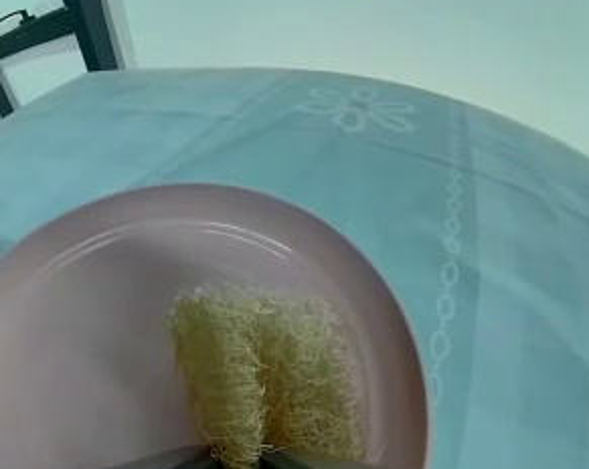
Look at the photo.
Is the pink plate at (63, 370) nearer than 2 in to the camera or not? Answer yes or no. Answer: No.
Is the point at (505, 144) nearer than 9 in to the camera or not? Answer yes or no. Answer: No.
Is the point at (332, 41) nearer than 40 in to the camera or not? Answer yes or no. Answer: Yes.
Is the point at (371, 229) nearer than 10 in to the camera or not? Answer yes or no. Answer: Yes.
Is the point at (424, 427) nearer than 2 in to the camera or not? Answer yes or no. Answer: No.
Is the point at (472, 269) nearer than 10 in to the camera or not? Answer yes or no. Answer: Yes.
